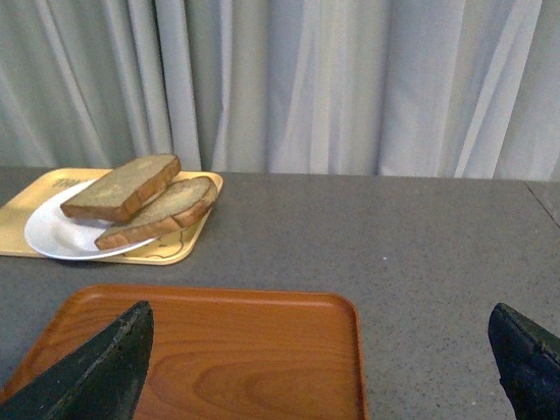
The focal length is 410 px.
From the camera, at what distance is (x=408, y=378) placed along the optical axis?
0.349 metres

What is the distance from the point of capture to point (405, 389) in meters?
0.340

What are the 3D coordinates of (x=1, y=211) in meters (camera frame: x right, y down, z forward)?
(-0.406, 0.002, 0.595)

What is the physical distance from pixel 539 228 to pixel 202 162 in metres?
0.526

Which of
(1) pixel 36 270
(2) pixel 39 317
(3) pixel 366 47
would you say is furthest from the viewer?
(3) pixel 366 47

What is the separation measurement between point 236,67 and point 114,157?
27.8cm

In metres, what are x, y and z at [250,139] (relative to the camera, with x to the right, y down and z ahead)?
(-0.048, -0.116, 0.673)

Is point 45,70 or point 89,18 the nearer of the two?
point 89,18

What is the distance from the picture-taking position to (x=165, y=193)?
560 millimetres

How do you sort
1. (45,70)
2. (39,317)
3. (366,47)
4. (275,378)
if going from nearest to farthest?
(275,378), (39,317), (366,47), (45,70)

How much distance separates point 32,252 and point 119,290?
0.154 meters

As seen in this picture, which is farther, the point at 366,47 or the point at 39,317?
the point at 366,47

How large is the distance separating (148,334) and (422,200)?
576 millimetres

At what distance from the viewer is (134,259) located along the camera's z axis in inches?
19.54

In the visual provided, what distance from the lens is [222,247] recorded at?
0.522 m

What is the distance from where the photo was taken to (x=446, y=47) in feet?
1.743

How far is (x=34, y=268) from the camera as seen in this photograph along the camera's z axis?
1.623 ft

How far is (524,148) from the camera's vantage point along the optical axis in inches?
24.13

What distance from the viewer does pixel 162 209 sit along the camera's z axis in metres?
0.506

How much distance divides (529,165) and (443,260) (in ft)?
0.877

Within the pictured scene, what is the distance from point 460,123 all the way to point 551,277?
25.6 centimetres

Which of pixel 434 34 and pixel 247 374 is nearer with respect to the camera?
pixel 247 374

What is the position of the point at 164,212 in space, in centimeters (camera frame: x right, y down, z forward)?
(-13.9, 0.3, 49.3)
